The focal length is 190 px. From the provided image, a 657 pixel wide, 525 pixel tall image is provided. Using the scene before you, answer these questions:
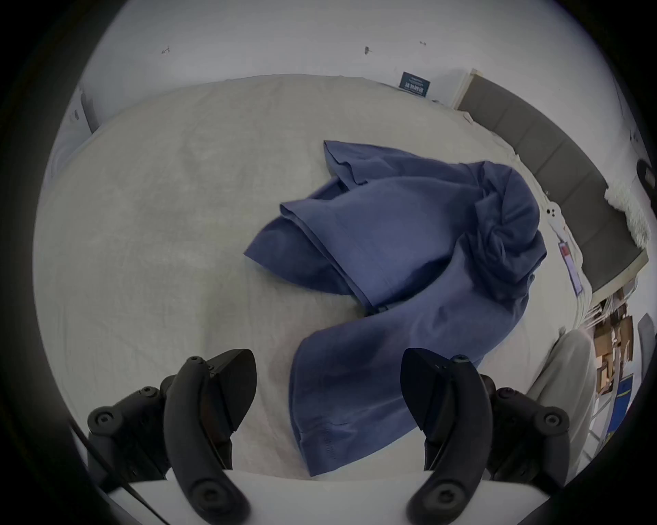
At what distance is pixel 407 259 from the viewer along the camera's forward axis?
0.476 feet

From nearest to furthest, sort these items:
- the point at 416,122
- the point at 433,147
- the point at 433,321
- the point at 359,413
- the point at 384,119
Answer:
the point at 359,413
the point at 433,321
the point at 433,147
the point at 384,119
the point at 416,122

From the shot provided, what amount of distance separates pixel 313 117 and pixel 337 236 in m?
0.28

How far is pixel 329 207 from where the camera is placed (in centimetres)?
14.2

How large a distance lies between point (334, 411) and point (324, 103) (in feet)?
1.64

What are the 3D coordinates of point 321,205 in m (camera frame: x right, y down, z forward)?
(-0.005, -0.043, 0.143)

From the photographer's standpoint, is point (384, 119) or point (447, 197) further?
point (384, 119)

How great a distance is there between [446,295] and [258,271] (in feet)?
0.54

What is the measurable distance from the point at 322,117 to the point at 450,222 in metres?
0.29

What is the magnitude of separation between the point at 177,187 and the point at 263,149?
4.63 inches

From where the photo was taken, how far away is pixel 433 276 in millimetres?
154

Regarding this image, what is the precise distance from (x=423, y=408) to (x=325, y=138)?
1.023 ft

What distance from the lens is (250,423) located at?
0.10 metres

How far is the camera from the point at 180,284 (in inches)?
4.96

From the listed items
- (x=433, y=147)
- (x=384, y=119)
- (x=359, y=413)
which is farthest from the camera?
(x=384, y=119)

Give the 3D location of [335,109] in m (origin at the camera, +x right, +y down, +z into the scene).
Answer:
(0.013, -0.313, 0.315)

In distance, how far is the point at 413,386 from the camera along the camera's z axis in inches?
3.32

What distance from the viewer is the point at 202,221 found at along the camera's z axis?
154mm

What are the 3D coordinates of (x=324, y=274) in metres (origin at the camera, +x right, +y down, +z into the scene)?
(-0.003, 0.009, 0.144)

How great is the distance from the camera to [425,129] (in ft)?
1.15

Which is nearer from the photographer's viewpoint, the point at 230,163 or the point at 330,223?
the point at 330,223

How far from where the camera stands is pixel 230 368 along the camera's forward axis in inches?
2.97

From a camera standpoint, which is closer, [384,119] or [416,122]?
[384,119]
